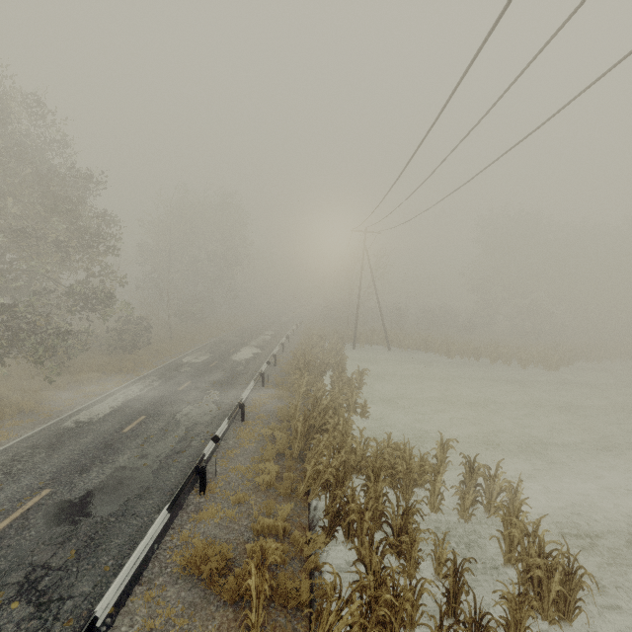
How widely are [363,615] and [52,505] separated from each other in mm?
8384

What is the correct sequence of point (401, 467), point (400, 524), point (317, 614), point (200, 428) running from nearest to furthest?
point (317, 614) → point (400, 524) → point (401, 467) → point (200, 428)

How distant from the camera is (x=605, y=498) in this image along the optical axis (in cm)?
1065

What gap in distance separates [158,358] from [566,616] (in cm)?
2623

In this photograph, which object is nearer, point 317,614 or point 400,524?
point 317,614

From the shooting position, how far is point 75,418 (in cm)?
1380

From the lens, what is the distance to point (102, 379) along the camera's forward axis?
65.2ft

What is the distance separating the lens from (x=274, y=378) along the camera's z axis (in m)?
21.2

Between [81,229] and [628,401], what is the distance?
34.0 m

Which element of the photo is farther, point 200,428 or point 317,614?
point 200,428

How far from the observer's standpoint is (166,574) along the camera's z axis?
22.4 ft

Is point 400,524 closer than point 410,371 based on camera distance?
Yes

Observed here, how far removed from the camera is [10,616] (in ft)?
18.5

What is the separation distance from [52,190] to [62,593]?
17.8 meters

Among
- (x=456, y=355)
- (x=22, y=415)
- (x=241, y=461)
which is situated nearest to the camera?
(x=241, y=461)

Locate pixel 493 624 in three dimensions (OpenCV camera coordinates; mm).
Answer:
(3618, 6298, 6449)

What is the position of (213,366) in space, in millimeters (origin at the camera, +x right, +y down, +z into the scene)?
(-7308, 3636, 22594)

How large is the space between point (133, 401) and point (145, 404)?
871 mm
